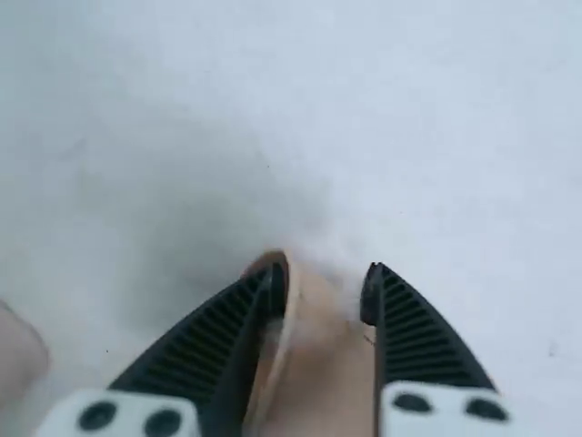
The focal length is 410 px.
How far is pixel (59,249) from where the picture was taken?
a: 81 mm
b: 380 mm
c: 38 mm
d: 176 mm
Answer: d
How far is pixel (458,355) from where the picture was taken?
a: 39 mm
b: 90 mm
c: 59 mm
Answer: b
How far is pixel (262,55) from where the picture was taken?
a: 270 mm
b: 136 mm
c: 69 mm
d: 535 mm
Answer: b
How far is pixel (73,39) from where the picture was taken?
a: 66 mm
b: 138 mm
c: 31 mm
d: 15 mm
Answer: b
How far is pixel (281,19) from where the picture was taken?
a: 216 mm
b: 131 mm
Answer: b
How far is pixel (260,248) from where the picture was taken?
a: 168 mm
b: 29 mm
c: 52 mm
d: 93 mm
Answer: a
